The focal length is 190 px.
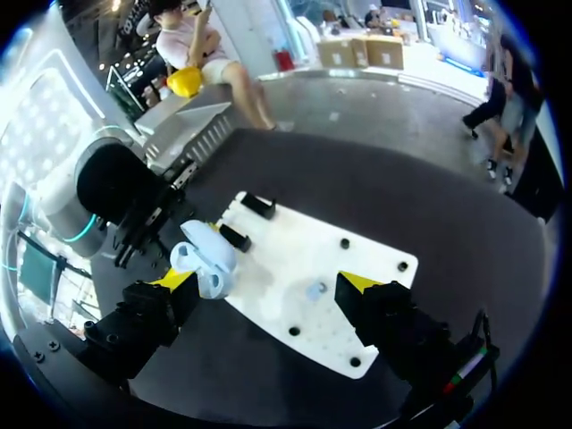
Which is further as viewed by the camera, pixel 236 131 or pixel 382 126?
pixel 382 126

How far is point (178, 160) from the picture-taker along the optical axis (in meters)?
0.371

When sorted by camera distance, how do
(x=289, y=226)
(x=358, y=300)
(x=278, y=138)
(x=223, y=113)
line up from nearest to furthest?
1. (x=358, y=300)
2. (x=289, y=226)
3. (x=278, y=138)
4. (x=223, y=113)

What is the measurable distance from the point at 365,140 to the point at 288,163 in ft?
4.144

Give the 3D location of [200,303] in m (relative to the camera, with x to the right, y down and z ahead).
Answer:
(-0.110, 0.141, 0.241)

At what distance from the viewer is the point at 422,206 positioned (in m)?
0.209

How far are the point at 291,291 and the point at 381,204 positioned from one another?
0.552 ft

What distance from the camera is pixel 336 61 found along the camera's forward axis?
79.78 inches

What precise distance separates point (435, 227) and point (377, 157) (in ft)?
0.500

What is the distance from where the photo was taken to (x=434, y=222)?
0.189m

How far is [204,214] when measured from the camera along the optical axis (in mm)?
336

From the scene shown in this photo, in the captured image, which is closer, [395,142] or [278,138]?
[278,138]

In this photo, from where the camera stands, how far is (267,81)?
277.6 centimetres

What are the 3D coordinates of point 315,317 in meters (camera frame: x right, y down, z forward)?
(0.045, 0.123, 0.185)

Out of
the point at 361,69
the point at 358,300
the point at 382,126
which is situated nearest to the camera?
the point at 358,300

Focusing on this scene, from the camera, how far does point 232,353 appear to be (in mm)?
188

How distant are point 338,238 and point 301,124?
1665mm

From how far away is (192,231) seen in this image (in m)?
0.114

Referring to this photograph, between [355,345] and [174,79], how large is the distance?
3.952 ft

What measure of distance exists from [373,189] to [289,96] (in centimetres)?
234.5

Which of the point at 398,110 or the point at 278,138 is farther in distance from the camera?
the point at 398,110

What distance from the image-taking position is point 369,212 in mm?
236

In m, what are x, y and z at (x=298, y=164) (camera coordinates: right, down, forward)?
(0.041, -0.079, 0.329)
